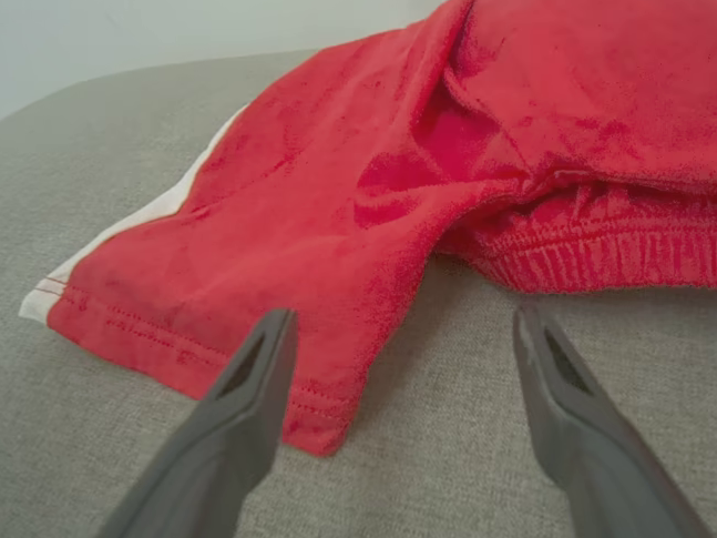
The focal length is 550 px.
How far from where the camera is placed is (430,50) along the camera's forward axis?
0.598 ft

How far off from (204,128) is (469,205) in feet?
0.785

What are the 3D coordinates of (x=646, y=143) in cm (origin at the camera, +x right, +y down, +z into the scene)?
(7.1, -3.1, 12.9)

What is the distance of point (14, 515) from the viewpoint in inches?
6.99

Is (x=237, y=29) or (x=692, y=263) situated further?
(x=237, y=29)

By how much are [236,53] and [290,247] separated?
0.576 metres

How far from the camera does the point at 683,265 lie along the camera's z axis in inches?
5.03

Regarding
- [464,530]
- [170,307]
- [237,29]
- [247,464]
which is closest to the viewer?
[247,464]

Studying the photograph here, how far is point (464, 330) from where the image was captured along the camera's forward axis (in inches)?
6.52

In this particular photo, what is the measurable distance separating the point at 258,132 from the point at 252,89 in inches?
6.23

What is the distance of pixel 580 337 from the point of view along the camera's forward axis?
15.0cm

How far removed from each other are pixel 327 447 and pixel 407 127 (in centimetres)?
9.9

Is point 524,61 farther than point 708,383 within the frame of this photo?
Yes

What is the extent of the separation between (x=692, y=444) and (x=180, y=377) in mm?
154

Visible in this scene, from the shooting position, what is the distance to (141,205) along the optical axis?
288 millimetres

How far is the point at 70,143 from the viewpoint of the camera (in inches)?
15.25

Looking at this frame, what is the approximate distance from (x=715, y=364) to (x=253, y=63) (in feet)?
1.314

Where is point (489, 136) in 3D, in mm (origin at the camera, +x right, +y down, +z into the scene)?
(39, -39, 160)

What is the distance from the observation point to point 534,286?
155 mm

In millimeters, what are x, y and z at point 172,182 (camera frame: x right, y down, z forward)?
(-94, -44, 297)

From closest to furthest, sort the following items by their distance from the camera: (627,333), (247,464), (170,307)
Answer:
1. (247,464)
2. (627,333)
3. (170,307)

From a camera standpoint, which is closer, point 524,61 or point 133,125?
point 524,61

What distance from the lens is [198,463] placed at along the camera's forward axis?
77 mm
